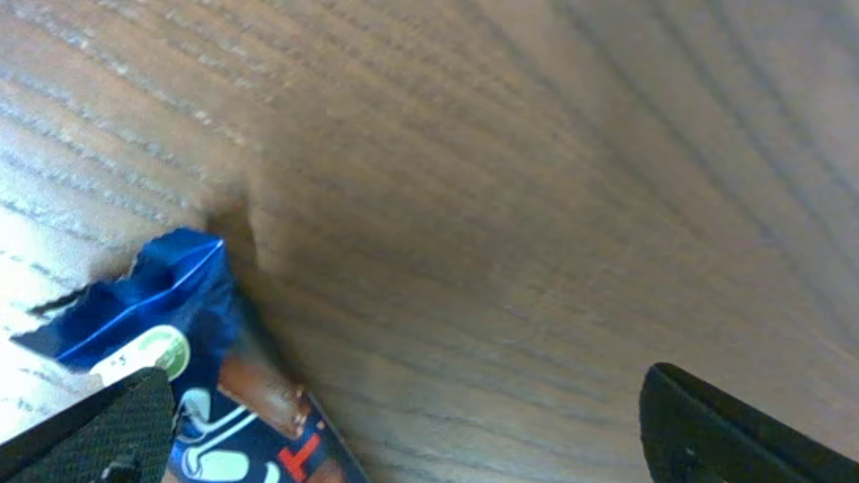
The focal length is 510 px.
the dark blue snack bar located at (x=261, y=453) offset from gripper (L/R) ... 2.7 cm to the left
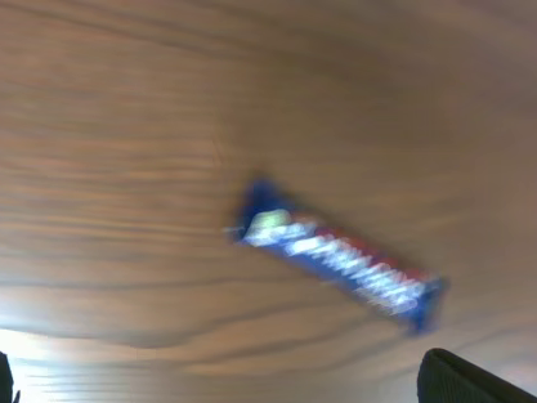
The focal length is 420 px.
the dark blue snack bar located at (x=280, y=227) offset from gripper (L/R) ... 4.0 cm to the right
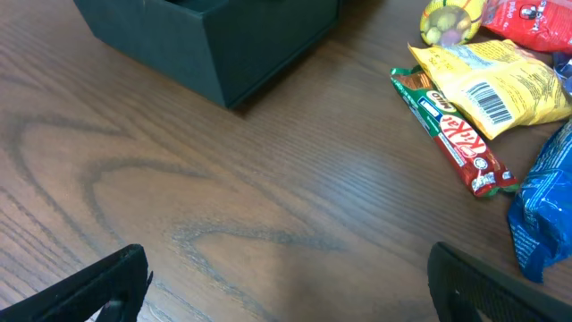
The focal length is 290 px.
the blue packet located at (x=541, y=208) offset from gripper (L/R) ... 15.4 cm to the right
